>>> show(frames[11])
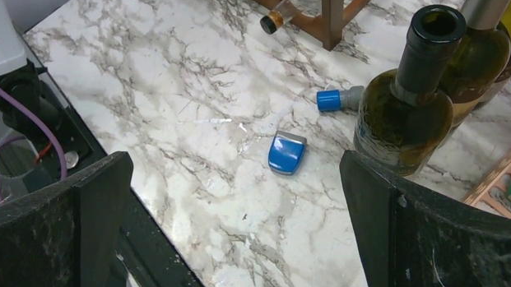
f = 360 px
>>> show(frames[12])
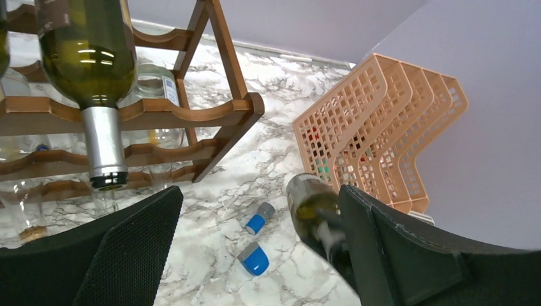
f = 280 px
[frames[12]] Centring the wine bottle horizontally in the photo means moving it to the right.
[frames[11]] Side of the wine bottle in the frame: right.
